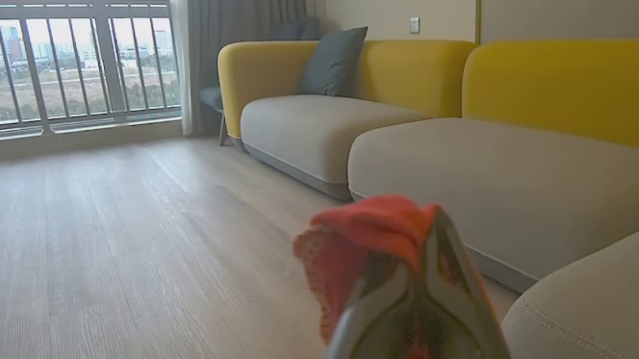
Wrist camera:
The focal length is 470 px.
1. So how far away from us is the spot at pixel (540, 17) in this picture, in metres?
1.90 m.
2. How far does the spot at pixel (53, 87) sit from the spot at pixel (529, 135), in metres?
3.24 m.
3. The spot at pixel (193, 258): more than 2.9 m from the lens or not?
Nope.
4. How do the spot at pixel (529, 135) and the spot at pixel (414, 125) compare, which is closer to the camera?
The spot at pixel (529, 135).
5. What's the range from the camera to the spot at pixel (205, 351), in metres?
1.20 m.
6. Of the two, the spot at pixel (210, 220) and the spot at pixel (53, 87), which is closest to the camera?
The spot at pixel (210, 220).
7. Between the spot at pixel (193, 258) and the spot at pixel (414, 125), what's the distance, in metres?
0.90 m.
